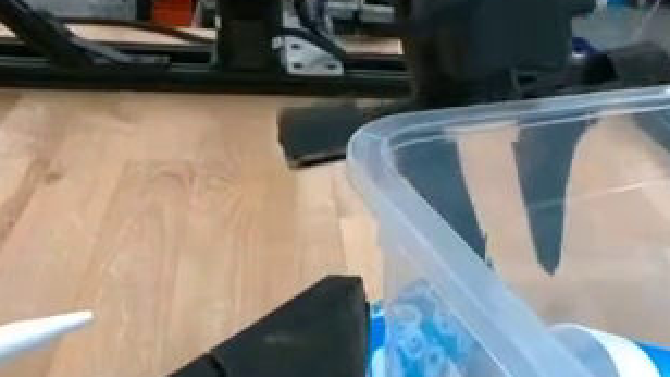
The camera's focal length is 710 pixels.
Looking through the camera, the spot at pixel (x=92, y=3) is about 3.099 m away.
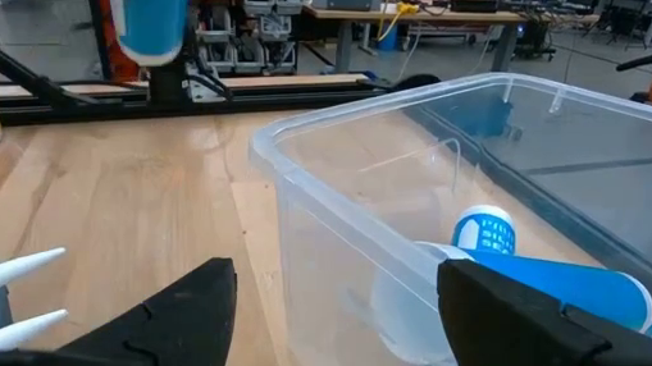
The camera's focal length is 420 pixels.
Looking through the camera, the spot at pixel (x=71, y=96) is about 0.555 m away.
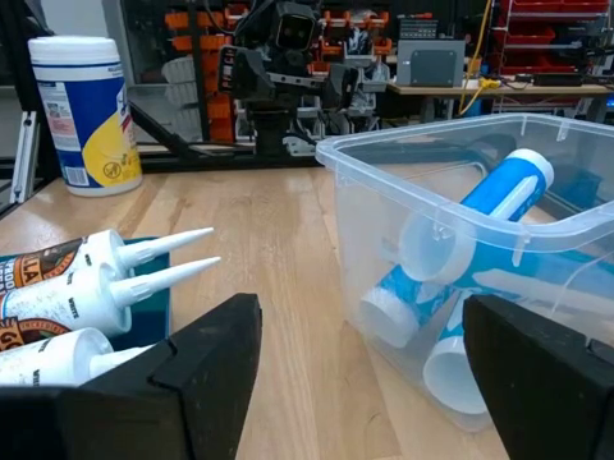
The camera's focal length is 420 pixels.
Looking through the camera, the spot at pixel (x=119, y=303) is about 0.270 m away.
